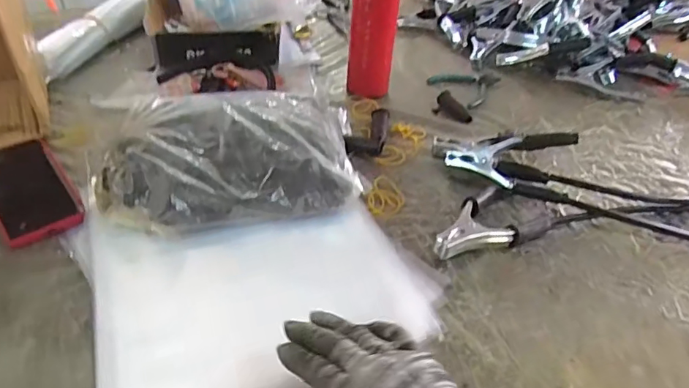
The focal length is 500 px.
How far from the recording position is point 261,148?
0.528 m

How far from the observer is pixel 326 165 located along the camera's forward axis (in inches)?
20.98

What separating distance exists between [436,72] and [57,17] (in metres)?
0.806

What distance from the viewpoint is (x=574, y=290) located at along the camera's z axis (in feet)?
1.609

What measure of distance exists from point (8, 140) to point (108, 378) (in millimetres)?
380

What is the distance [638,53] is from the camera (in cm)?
86.1

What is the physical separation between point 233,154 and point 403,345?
0.276m

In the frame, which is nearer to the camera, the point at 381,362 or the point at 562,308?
the point at 381,362

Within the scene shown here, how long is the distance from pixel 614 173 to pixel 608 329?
26.3 centimetres

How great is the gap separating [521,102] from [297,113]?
1.226ft

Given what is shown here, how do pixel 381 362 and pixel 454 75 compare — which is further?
pixel 454 75

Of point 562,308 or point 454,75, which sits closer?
point 562,308

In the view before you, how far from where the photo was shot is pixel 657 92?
0.823 m

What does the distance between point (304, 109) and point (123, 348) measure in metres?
0.337

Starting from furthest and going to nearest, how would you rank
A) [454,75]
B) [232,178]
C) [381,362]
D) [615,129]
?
[454,75], [615,129], [232,178], [381,362]

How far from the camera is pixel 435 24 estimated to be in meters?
0.944

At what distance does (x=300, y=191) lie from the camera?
20.46 inches

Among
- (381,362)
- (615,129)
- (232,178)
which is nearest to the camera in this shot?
(381,362)

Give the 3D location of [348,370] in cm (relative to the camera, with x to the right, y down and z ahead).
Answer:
(0.3, 11.8, 33.4)

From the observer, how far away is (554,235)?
54.7cm

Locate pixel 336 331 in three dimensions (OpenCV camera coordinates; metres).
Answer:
(-0.006, 0.100, 0.365)

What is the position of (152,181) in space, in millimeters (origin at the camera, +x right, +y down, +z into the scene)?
(-198, -13, 517)

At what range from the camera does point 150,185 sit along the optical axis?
0.517 m
